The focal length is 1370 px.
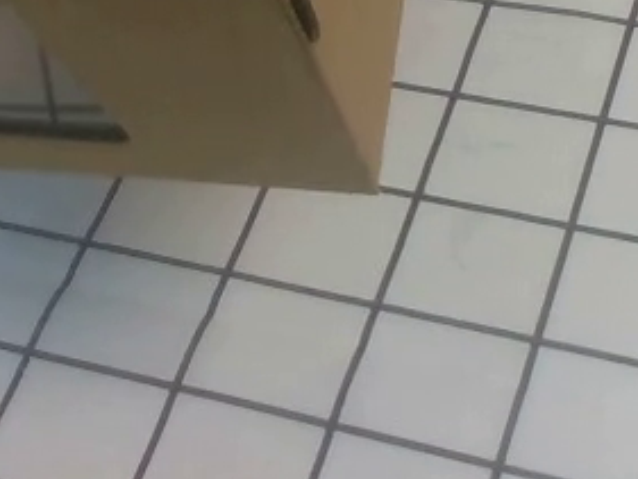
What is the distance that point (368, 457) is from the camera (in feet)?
1.237

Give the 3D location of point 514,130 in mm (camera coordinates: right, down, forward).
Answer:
(61, -34, 426)

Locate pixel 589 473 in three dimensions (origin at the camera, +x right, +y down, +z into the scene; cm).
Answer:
(7.2, 6.2, 36.2)

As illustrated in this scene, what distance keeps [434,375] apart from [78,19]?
0.189 metres

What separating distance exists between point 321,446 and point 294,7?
0.187 meters

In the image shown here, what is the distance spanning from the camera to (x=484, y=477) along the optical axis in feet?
1.205

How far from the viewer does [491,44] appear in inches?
17.57

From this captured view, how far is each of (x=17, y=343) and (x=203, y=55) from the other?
20.5 cm

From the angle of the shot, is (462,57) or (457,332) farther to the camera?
(462,57)

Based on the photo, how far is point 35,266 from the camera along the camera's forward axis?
0.432 m

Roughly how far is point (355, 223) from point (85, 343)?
0.088 meters

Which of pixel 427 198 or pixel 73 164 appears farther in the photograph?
pixel 427 198

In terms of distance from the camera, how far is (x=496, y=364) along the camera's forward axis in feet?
1.260

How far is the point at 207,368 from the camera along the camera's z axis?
1.316 feet

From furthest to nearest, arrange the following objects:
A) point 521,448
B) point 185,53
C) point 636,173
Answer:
point 636,173 → point 521,448 → point 185,53

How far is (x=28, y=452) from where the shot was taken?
0.397 meters

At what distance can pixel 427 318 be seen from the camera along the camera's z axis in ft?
1.299

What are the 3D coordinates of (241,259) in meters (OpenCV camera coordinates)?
(-0.023, 0.006, 0.419)

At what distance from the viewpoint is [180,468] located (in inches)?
15.18

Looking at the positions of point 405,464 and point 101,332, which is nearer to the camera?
point 405,464

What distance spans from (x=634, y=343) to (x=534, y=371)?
29mm

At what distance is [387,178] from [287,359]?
2.67 inches

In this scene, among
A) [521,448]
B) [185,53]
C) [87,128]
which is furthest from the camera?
[521,448]
